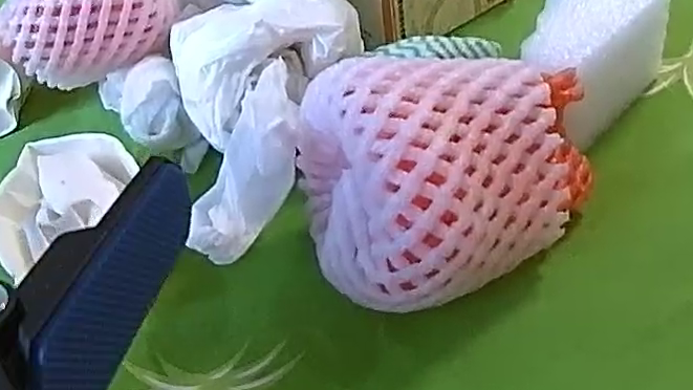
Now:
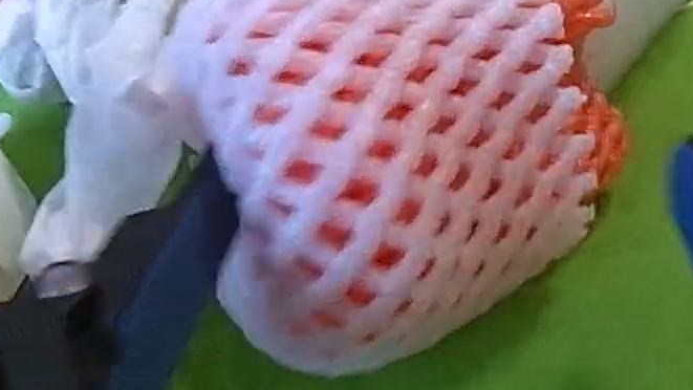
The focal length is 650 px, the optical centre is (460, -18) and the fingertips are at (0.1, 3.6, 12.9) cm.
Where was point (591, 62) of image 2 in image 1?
[568, 123]
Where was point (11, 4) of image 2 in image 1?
[146, 72]
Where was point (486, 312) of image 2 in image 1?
[496, 280]
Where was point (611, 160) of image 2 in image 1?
[581, 189]
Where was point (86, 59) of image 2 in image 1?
[230, 111]
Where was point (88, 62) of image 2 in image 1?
[234, 113]
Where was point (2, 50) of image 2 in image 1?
[139, 105]
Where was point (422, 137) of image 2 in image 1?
[465, 157]
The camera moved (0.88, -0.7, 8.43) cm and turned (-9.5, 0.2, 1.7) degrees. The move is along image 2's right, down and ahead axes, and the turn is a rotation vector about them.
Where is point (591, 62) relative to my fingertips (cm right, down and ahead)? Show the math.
Same point in image 1: (568, 123)
Lens distortion: too large to triangulate
Depth by eye ≈ 16.6 cm
Right of the camera = (x - centre x) × depth / focal length = (591 - 460) × 16.6 / 650 = 3.3 cm
Down from the camera = (y - centre y) × depth / focal length = (62 - (-18)) × 16.6 / 650 = 2.0 cm
From the fingertips = (right, down, depth) - fingertips = (3.3, 2.0, 16.6) - (0.1, 3.6, 12.9) = (3.2, -1.6, 3.7) cm
Would the fingertips close on that exact spot? no
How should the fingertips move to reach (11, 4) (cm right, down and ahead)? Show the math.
Same point in image 1: (146, 72)
Lens distortion: too large to triangulate
Depth by eye ≈ 17.6 cm
Right of the camera ≈ -14.8 cm
Down from the camera ≈ 0.7 cm
From the fingertips = (right, down, depth) - fingertips = (-14.8, 0.7, 17.6) - (0.1, 3.6, 12.9) = (-14.9, -2.9, 4.7) cm
Would the fingertips close on that exact spot? no
